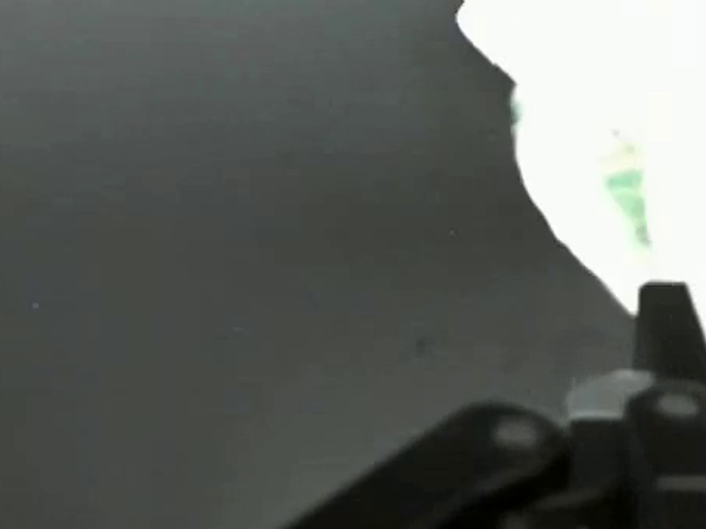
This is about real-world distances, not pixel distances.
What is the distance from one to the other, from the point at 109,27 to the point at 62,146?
2.11 inches

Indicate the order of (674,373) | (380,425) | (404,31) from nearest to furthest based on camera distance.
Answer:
(674,373), (404,31), (380,425)

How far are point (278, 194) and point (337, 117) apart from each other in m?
0.041

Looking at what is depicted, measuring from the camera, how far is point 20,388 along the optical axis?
52.2cm

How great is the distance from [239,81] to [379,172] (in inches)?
2.57

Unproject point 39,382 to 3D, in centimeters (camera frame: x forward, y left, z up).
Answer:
(52.0, 13.2, -5.0)

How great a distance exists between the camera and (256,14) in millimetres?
450

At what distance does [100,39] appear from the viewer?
1.523 feet

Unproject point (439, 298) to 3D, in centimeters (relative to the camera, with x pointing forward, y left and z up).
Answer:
(47.6, -3.7, -1.4)

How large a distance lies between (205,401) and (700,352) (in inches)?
15.28

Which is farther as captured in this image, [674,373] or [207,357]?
[207,357]

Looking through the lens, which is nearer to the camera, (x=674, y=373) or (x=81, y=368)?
(x=674, y=373)

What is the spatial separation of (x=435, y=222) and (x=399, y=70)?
64mm

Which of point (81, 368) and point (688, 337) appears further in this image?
point (81, 368)

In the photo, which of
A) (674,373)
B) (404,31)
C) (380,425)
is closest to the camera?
(674,373)

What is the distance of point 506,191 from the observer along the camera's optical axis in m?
0.456

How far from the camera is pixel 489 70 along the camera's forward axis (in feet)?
1.445

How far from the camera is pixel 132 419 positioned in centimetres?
51.9

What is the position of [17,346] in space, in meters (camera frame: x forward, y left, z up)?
(0.516, 0.140, -0.035)

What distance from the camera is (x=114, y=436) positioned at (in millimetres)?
523

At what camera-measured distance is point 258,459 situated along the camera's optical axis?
1.689 feet

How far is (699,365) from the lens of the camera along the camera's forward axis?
13.6cm

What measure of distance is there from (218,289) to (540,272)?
13.5 centimetres
